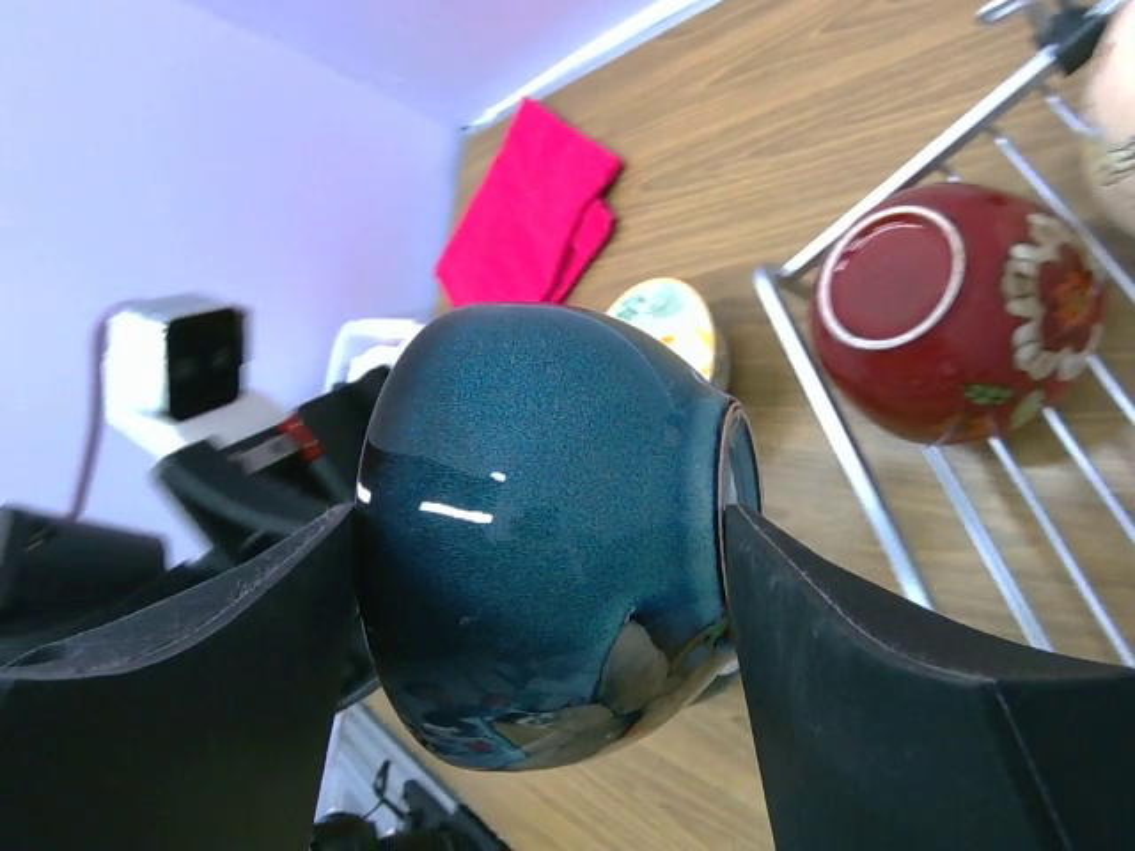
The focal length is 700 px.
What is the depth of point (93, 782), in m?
0.065
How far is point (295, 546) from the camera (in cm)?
12.0
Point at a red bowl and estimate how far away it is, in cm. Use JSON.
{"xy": [960, 302], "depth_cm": 25.6}
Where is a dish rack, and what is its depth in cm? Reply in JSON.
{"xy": [1066, 31], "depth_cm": 27.7}
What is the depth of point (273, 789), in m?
0.101
